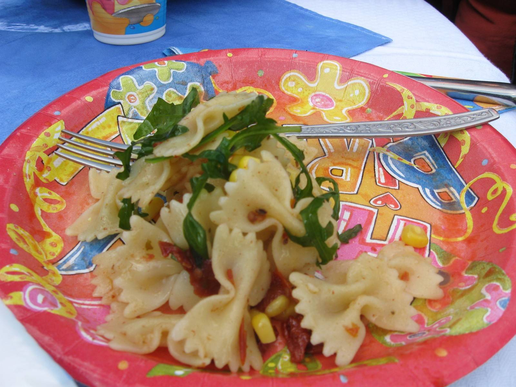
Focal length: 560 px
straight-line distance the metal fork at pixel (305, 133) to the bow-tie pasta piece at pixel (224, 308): 0.097 metres
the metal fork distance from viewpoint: 0.247 metres
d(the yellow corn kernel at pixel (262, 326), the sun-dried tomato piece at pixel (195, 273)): 0.029 metres
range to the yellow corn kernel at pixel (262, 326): 0.176 metres
